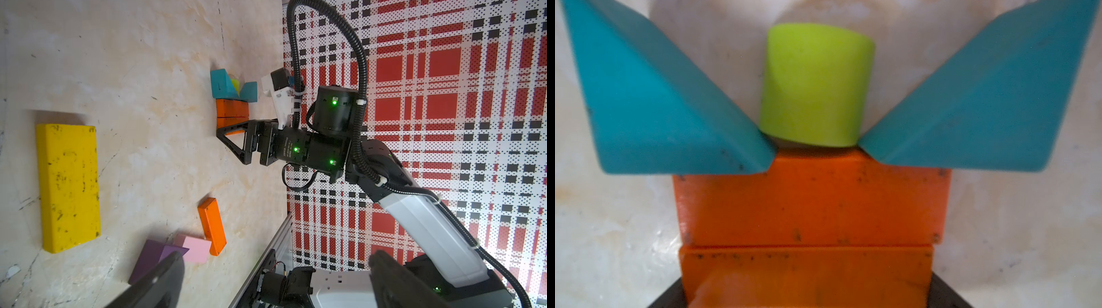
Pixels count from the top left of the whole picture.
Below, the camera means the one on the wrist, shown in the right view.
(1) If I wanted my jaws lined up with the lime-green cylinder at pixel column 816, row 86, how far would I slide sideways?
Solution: 0.4 centimeters right
